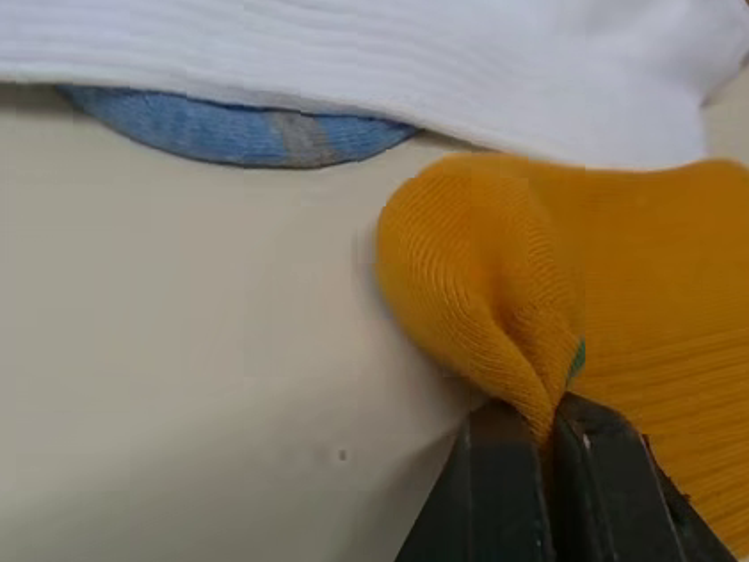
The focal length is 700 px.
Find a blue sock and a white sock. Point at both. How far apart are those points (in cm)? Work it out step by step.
Blue sock: at (189, 127), depth ≈ 11.2 cm
White sock: at (568, 41), depth ≈ 16.6 cm
Gap across the image ≈ 7.8 cm
Depth gap = 16.6 - 11.2 = 5.4 cm
Total distance = √(gap across the image² + depth gap²) = √(7.8² + 5.4²) = 9.5 cm
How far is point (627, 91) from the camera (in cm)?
16.5
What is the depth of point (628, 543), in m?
0.064
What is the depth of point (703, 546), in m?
0.066
